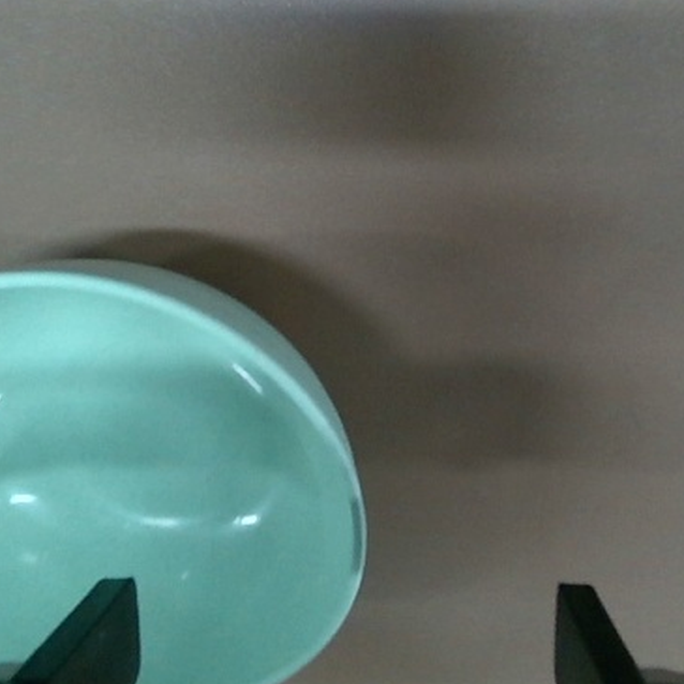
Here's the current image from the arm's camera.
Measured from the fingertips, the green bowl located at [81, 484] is 0.11 meters away.
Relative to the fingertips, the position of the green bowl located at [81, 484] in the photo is higher.
